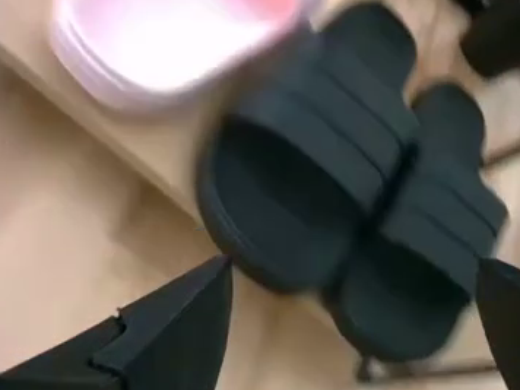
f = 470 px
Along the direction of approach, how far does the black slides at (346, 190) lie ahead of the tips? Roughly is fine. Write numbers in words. fifteen centimetres
